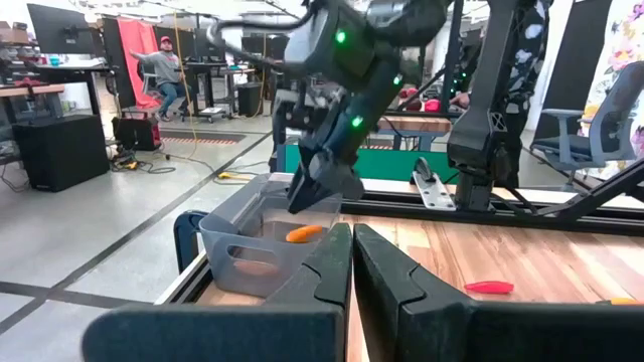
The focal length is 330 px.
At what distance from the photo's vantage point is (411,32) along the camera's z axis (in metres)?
0.316

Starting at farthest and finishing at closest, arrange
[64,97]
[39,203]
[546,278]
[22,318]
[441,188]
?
[64,97], [39,203], [22,318], [441,188], [546,278]

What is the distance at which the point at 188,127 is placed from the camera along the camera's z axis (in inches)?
200.07

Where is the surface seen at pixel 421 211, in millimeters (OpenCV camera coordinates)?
(164, 47, 551)

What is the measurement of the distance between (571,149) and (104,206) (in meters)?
3.537

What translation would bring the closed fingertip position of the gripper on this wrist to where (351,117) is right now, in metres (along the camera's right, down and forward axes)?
(0.019, -0.090, 0.240)

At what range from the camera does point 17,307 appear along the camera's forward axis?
154.1 cm

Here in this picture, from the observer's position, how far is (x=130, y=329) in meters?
0.035

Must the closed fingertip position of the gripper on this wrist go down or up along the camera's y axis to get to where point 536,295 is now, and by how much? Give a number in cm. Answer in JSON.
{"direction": "down", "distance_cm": 11.2}

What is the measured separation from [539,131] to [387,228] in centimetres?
370.5

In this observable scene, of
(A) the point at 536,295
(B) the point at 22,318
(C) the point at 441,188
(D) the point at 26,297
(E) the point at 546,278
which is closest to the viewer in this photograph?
(A) the point at 536,295

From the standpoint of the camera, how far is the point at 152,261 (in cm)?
189.5

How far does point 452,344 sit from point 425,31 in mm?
336

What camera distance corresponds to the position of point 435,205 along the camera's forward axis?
55.8 cm

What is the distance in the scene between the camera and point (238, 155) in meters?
3.934

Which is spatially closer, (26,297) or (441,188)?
(441,188)

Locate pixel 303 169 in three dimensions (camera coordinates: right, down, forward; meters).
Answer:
(-0.025, -0.017, 0.390)

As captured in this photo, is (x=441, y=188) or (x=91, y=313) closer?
(x=441, y=188)

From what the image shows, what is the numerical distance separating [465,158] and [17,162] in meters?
4.069

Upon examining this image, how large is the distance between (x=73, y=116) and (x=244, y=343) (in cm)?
397.8

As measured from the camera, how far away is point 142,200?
2712 mm

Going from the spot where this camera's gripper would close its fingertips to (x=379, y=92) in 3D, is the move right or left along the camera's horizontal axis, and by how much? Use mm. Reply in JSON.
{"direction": "right", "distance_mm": 47}

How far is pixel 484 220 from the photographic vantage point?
21.14 inches

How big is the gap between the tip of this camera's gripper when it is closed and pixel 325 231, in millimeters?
379

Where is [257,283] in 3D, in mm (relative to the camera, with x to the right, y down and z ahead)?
(-74, 110, 361)

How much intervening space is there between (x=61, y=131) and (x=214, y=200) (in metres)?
1.555

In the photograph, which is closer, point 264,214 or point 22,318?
point 264,214
